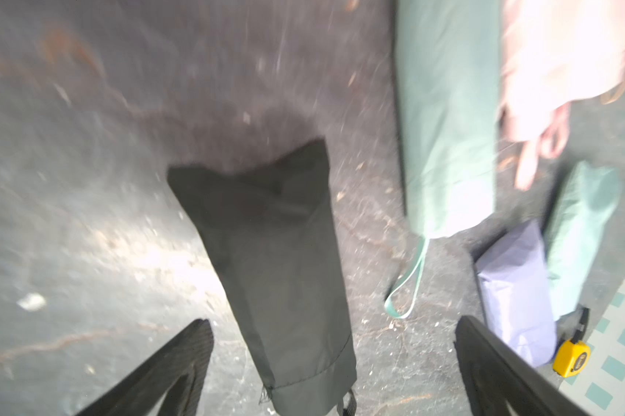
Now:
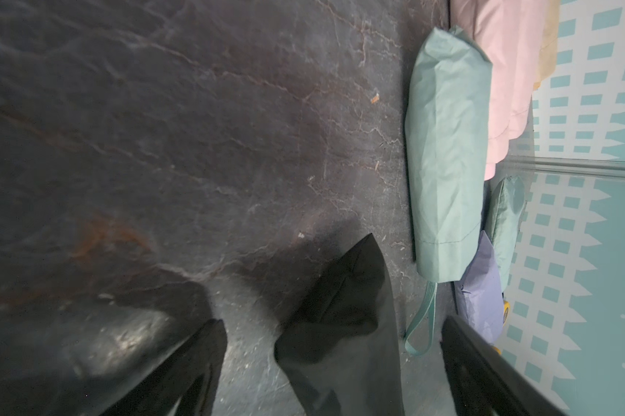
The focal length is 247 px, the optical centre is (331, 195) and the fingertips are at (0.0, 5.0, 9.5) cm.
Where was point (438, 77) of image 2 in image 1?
out of view
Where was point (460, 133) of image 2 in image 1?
[448, 40]
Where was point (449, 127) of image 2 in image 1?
[433, 32]
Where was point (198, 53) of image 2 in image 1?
out of view
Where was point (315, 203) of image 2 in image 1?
[265, 91]
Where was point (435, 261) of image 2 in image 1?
[420, 207]
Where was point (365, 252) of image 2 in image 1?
[305, 149]
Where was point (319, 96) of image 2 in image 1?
out of view
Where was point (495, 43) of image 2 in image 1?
out of view
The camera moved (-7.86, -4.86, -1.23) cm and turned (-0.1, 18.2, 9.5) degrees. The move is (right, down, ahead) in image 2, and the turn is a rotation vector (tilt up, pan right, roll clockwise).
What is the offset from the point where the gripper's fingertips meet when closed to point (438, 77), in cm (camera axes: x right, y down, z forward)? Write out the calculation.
Same point in image 1: out of view, so can't triangulate
Depth ≈ 14.8 cm
Right of the camera ≈ 6.5 cm
Down from the camera ≈ -6.6 cm
Offset = (right, down, depth) - fingertips = (6.5, -6.6, 14.8) - (0.0, 5.0, 9.5) = (6.5, -11.6, 5.3) cm
Would the fingertips close on that exact spot? no
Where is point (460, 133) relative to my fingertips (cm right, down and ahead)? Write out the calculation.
Same point in image 1: (448, 40)
Lens distortion: small
Corrected for the turn = (448, 40) rotated by (0.1, -18.2, -9.5) degrees = (338, 41)
Parallax in x = 338 - 460 = -122 px
Pixels from centre = 338 - 331 = 7 px
Depth = (focal length · move right - pixels from centre · move ahead) / parallax = (247 · (-7.86) - 7 · (-1.23)) / (-122) = (-1941.42 - (-8.61)) / (-122) = -1932.81 / (-122) = 15.8 cm
Right of the camera ≈ 8.3 cm
Down from the camera ≈ -3.7 cm
Offset = (right, down, depth) - fingertips = (8.3, -3.7, 15.8) - (0.0, 5.0, 9.5) = (8.3, -8.7, 6.3) cm
Would the fingertips close on that exact spot? no
